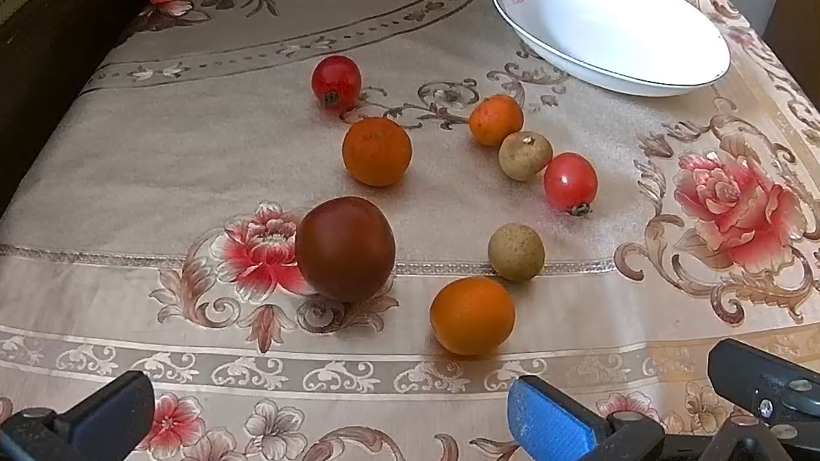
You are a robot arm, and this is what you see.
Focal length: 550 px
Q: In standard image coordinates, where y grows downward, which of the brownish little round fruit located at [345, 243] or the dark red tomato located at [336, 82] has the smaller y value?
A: the dark red tomato
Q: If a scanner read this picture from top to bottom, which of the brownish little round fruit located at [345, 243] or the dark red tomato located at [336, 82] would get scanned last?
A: the brownish little round fruit
